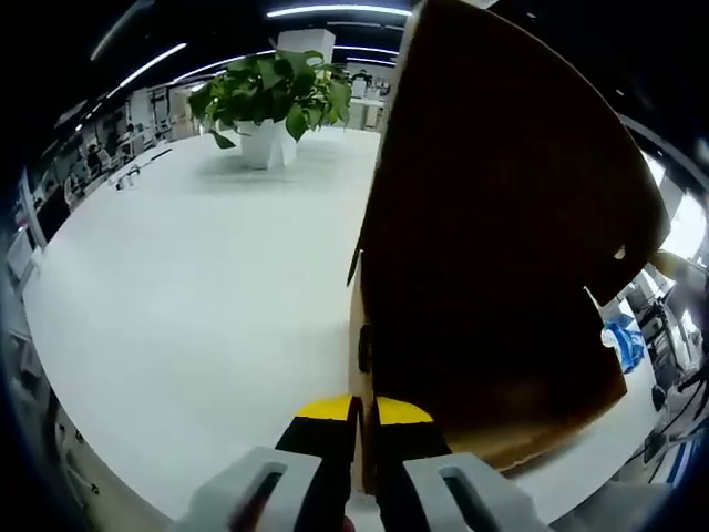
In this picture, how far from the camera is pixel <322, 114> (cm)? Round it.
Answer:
40 centimeters
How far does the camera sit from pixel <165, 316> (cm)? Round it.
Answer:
20 centimeters
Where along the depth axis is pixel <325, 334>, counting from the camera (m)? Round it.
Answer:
0.22 meters
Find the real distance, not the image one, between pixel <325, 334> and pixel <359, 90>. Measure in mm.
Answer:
5295 millimeters
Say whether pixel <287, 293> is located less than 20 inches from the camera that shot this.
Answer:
yes
